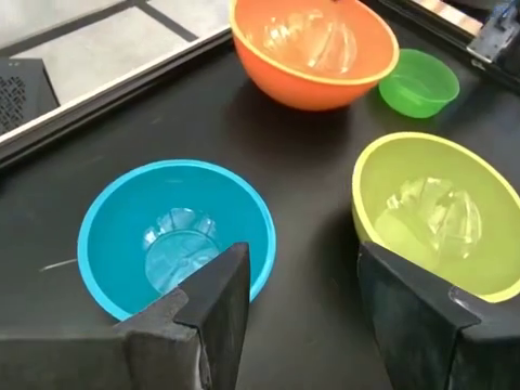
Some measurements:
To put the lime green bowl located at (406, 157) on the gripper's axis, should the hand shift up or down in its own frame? To aim directly at the lime green bowl located at (406, 157), the end effector must shift, in its own frame, down.
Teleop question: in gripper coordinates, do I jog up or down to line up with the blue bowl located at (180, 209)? In gripper coordinates, pointing straight at the blue bowl located at (180, 209) requires the gripper to move down.
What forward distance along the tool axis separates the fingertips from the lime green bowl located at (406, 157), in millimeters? 296 millimeters ahead.
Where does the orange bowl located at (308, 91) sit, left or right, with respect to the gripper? Should be right.
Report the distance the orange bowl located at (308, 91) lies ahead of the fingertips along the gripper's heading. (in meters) I'd say 0.347 meters.
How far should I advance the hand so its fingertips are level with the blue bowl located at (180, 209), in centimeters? Looks like 23.0 centimeters.
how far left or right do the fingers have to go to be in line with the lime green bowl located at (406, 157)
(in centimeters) Roughly 14.3 centimeters to the right for the lime green bowl located at (406, 157).
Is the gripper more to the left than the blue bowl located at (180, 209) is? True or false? False.
